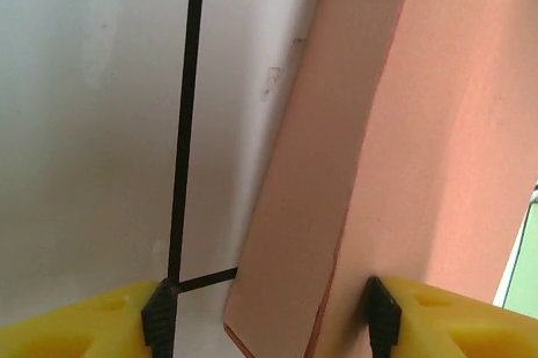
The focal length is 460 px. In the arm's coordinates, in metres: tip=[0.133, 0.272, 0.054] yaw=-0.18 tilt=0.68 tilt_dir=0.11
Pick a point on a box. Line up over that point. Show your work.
Box: at (457, 9)
Where the gripper would land: (168, 223)
Error right in the picture ≈ 0.060 m
Error up in the picture ≈ 0.057 m
Picture right, in the arm's axes = (cos(yaw), sin(yaw)) = (cos(-0.18), sin(-0.18)) = (0.984, -0.179)
Picture up, in the arm's axes = (-sin(yaw), cos(yaw)) = (0.179, 0.984)
Move = error right · picture right + error up · picture up = 0.060 · (0.984, -0.179) + 0.057 · (0.179, 0.984) = (0.069, 0.045) m
Goal = tip + move = (0.133, 0.272) + (0.069, 0.045) = (0.202, 0.317) m
Length of the move = √(0.069² + 0.045²) = 0.082 m
Lined up before the move (within 0.02 m)? 0.082 ≥ 0.02, so no
